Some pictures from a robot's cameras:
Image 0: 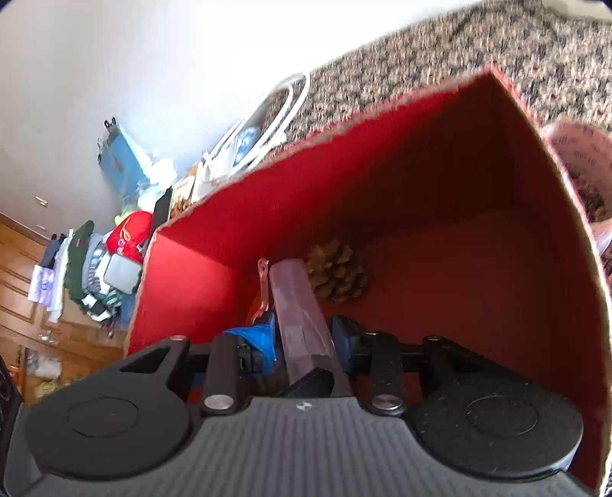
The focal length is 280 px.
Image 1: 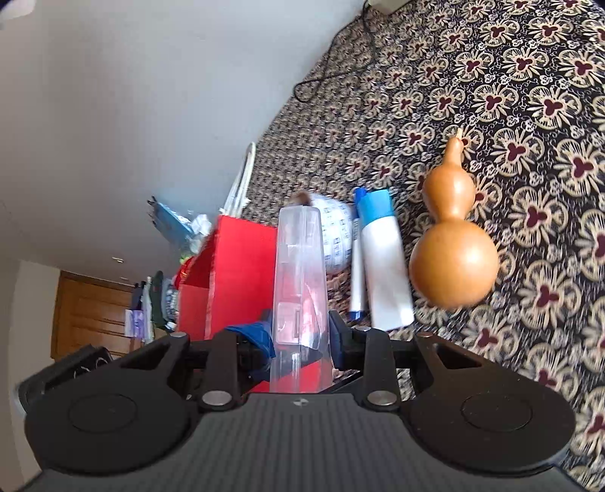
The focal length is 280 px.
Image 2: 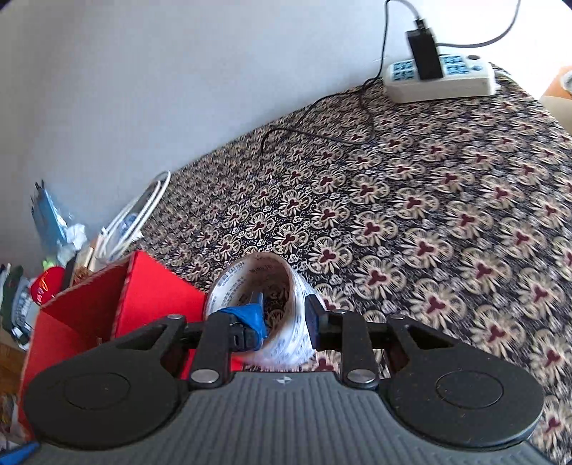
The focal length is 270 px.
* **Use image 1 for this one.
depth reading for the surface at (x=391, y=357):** 73 millimeters
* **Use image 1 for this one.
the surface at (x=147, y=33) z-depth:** 373 millimeters
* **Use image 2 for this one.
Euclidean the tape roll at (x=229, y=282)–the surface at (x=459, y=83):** 355 millimeters
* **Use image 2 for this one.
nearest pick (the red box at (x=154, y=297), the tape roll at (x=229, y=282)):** the red box
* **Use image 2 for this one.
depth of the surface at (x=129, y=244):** 444 millimeters
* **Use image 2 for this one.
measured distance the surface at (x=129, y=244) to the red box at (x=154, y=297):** 360 millimeters
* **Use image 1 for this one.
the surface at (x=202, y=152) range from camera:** 734 millimeters
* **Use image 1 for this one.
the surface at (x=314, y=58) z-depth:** 471 millimeters
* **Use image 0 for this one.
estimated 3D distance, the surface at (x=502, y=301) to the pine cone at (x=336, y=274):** 122 millimeters
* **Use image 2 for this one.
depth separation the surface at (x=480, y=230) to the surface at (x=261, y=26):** 161 millimeters
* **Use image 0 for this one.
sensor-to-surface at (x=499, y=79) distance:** 86 millimeters
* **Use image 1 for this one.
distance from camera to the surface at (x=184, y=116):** 604 millimeters
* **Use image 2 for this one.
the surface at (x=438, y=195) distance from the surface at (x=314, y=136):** 211 millimeters
